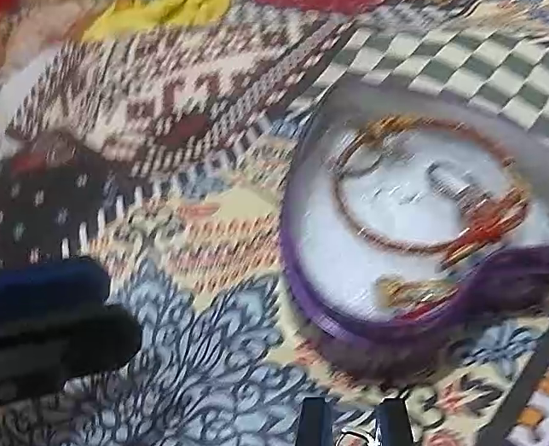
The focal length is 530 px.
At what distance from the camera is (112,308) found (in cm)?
12.8

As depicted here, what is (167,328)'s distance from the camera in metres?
0.187

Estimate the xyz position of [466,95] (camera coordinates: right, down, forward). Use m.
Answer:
(0.086, -0.060, 0.227)

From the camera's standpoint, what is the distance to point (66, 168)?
9.79 inches

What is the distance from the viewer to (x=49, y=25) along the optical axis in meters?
0.847

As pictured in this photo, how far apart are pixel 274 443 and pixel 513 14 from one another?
1.301 ft

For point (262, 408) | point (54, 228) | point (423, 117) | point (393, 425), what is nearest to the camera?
point (393, 425)

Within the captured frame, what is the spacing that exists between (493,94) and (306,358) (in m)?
0.153

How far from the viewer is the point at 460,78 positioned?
233 millimetres

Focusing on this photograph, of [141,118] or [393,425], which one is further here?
[141,118]

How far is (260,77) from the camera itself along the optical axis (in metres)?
0.288

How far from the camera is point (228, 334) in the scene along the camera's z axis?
0.557ft

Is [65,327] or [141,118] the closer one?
[65,327]

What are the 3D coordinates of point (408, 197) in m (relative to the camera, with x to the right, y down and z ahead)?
(0.044, -0.009, 0.169)

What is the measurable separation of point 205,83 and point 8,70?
0.660 meters

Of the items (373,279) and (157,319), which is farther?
(157,319)

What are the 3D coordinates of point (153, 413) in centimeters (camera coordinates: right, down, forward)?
(-4.0, 6.0, 16.0)

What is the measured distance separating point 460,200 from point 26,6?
105.7cm

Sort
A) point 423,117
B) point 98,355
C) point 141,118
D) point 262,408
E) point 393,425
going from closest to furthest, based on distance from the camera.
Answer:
point 393,425, point 98,355, point 262,408, point 423,117, point 141,118

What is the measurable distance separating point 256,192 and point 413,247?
8.7cm

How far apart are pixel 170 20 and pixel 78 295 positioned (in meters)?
0.526

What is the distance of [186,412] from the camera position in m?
0.154

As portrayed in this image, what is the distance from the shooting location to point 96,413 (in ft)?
0.556
